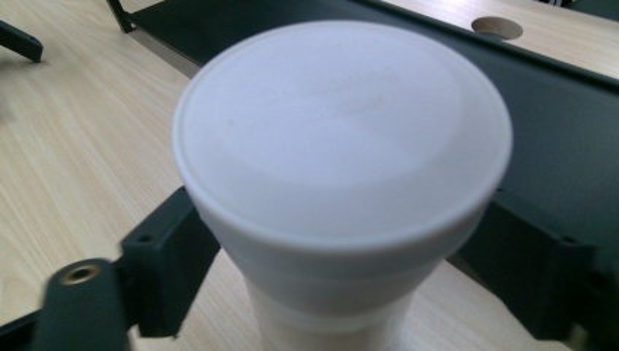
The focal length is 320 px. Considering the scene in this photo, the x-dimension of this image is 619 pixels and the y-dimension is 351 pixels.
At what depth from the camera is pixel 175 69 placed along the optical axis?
0.278 metres

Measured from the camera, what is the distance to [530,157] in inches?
7.80

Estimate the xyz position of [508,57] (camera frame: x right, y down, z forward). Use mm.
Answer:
(169, -99, 267)

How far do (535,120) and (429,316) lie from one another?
0.161 meters

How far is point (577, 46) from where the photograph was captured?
0.296 metres

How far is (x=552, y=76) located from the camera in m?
0.251

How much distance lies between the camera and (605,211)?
17.2 cm

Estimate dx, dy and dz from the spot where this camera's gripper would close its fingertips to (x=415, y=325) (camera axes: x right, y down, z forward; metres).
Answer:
(0.040, 0.062, 0.033)

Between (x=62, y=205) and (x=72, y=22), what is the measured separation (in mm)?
257

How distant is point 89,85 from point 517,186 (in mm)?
325

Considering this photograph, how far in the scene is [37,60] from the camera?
28.4cm

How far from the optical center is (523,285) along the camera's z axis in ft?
0.232

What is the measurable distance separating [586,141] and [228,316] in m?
0.243

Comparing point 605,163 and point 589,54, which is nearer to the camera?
point 605,163

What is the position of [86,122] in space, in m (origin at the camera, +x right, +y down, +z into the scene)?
(-0.165, -0.039, 0.233)

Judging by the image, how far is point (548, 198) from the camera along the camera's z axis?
17.9 cm

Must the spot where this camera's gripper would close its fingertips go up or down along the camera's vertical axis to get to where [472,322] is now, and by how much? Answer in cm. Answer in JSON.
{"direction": "down", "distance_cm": 6.1}

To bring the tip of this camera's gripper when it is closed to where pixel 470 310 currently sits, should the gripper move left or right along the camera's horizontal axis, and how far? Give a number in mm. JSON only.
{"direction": "right", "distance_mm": 68}

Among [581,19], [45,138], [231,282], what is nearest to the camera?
[231,282]

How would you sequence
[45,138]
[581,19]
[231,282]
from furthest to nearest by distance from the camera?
[581,19], [45,138], [231,282]

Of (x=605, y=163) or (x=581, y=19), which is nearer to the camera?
(x=605, y=163)

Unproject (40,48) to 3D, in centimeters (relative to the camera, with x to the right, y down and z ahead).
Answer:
(-23.9, -11.2, 28.0)

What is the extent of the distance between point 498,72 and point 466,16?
0.119 meters

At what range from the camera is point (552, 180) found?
18.7 cm

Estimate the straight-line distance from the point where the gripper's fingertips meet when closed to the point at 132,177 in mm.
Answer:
148

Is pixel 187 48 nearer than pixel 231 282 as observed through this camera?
No
